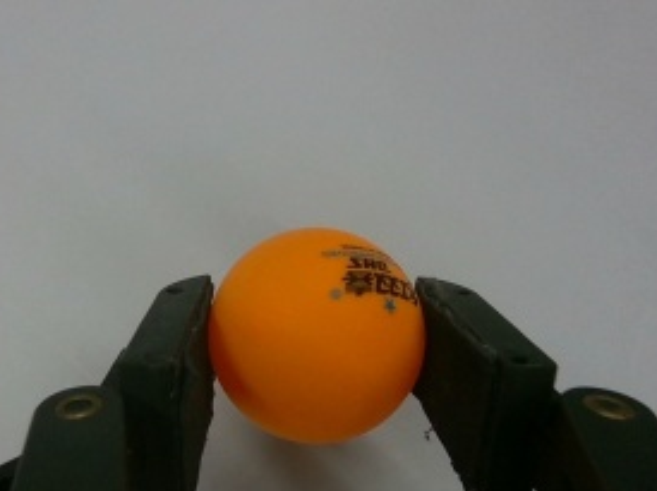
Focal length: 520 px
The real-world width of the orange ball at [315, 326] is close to 1.4 in.
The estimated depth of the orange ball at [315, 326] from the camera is 2.9 in.
